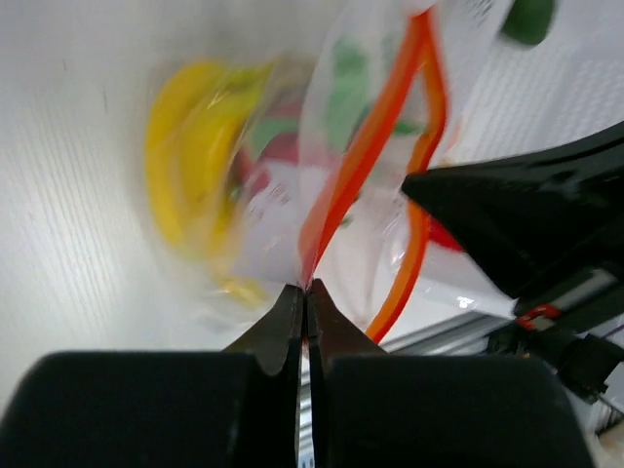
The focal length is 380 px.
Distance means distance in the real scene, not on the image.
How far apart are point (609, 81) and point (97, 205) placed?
1.759ft

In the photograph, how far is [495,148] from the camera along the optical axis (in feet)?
1.487

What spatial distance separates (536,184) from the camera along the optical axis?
0.158m

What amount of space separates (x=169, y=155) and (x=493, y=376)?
11.90 inches

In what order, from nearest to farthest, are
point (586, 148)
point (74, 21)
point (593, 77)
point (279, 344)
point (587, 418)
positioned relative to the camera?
point (279, 344), point (586, 148), point (74, 21), point (593, 77), point (587, 418)

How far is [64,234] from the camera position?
300 mm

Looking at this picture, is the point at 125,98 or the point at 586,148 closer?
the point at 586,148

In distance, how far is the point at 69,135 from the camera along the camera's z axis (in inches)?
11.04

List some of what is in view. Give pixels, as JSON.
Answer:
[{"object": "orange-red zipper", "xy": [370, 155]}]

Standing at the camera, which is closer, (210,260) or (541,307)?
(541,307)

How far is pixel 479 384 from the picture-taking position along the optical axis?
0.107ft

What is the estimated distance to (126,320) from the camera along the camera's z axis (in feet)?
1.122

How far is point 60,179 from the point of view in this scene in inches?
11.30

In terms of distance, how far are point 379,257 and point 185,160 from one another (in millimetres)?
236

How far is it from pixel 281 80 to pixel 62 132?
17.6 cm

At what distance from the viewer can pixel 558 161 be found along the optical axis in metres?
0.166

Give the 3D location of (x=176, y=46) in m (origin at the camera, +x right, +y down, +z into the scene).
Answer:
(-0.105, -0.148, 0.291)

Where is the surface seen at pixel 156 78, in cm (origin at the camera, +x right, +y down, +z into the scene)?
(-12.1, -12.3, 29.2)
